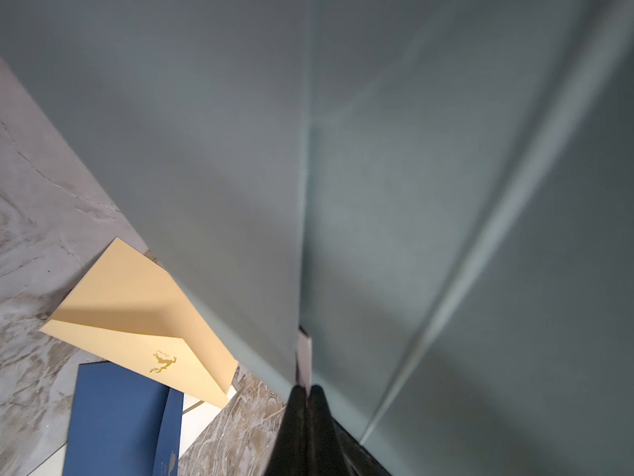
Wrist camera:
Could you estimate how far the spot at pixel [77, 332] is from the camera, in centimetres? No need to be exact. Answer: 25 cm
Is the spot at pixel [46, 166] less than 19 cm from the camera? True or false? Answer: False
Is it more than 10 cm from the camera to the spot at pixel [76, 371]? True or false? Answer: True
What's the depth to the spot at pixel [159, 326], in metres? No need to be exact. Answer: 0.33 m
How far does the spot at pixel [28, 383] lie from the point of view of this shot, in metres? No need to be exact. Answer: 0.24 m
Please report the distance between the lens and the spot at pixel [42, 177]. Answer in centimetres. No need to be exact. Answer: 27 cm
